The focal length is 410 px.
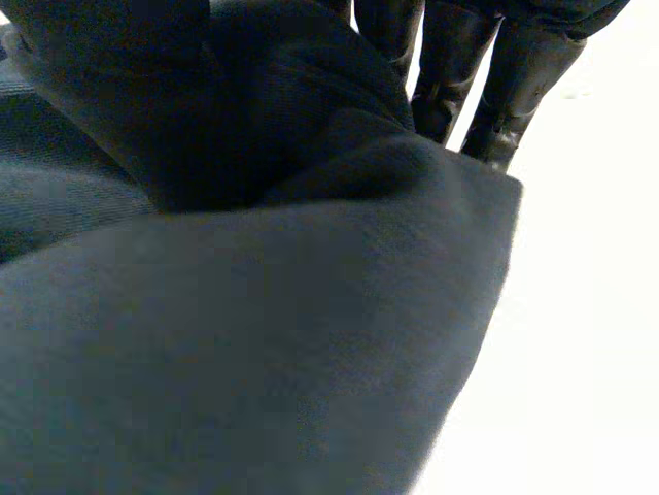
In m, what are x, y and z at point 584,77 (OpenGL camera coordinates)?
(0.292, 0.188, -0.454)

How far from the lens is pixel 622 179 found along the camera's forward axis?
0.47m

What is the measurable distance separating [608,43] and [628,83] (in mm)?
50

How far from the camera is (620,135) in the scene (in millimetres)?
466

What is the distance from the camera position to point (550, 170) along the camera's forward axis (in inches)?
18.50

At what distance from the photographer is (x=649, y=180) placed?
1.563 feet

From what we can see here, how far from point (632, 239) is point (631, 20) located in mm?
248

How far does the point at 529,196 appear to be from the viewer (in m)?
0.47

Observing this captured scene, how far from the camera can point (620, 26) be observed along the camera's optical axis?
0.45 meters

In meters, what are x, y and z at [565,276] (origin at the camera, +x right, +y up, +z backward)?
(0.292, -0.040, -0.491)

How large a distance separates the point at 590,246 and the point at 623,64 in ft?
0.69

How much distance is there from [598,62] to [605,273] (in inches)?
9.70

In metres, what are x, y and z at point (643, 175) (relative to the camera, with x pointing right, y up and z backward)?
(0.375, 0.081, -0.475)

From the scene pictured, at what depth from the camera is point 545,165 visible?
0.47 m

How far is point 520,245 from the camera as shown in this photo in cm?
48.2

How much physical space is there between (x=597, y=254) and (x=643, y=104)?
0.18m

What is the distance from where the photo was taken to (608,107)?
461mm
